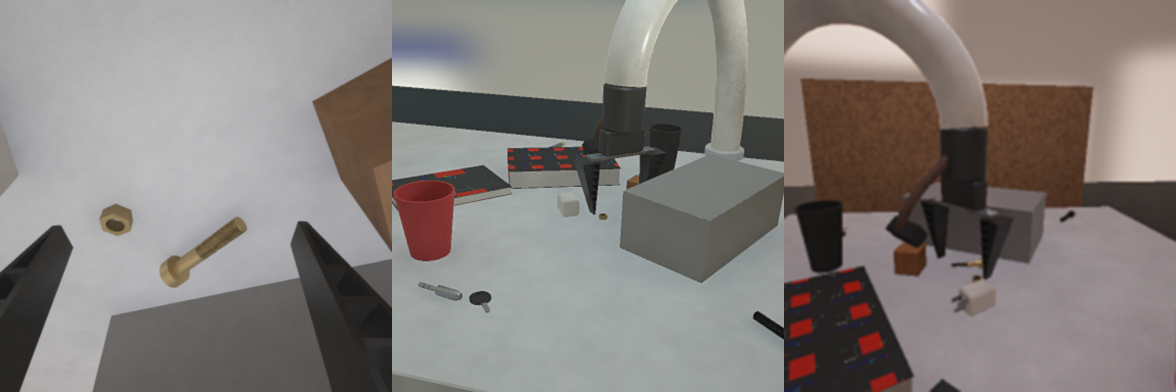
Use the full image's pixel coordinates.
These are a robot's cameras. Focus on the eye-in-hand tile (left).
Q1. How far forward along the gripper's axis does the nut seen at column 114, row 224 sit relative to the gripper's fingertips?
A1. Around 1.1 centimeters.

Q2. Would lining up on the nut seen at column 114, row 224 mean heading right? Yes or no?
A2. No.

